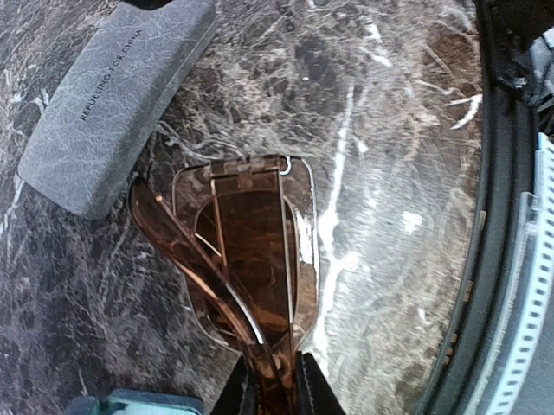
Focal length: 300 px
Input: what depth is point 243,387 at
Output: 6.9 centimeters
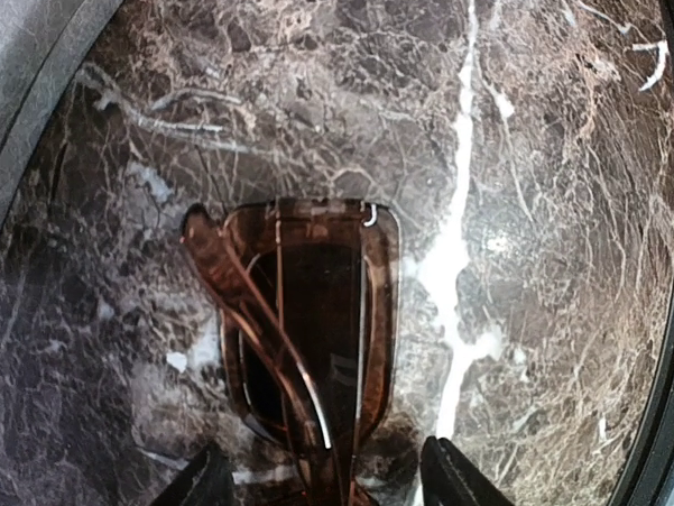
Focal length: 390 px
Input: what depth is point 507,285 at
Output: 10.7 centimeters
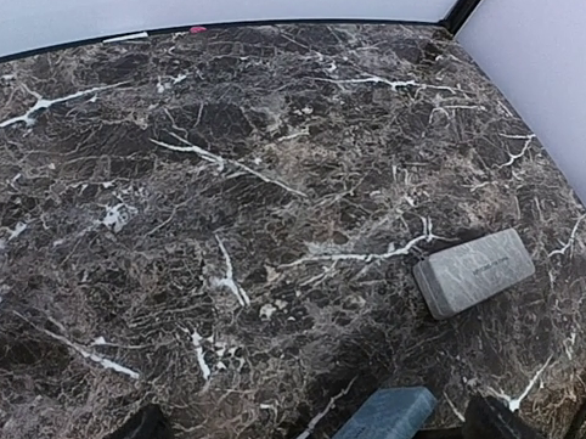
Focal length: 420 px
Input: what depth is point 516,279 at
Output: 42.7 centimeters
